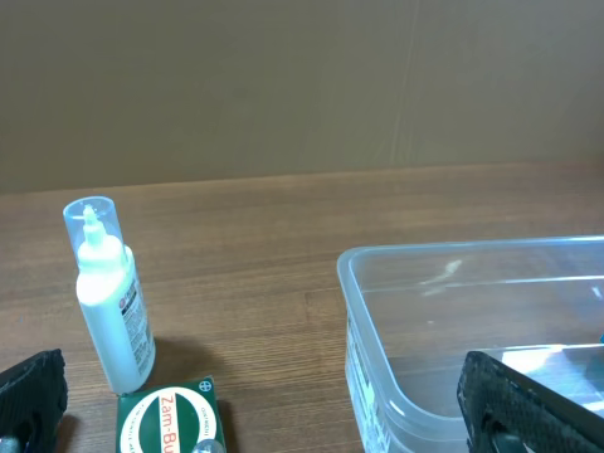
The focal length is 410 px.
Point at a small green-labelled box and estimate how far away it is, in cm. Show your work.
Pixel: (167, 419)
Endpoints: (117, 430), (217, 411)
Size in pixels = sqrt((217 - 117)^2 + (430 - 411)^2) = 102 px
Actual size ≈ 5.9 cm
Distance = focal length * actual size / size in pixels = 410 * 5.9 / 102 = 23.7 cm
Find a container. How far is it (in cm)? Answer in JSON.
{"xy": [517, 300], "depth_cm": 30.1}
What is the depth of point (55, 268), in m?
0.431
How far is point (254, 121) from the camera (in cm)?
57.8
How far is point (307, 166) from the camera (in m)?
0.622
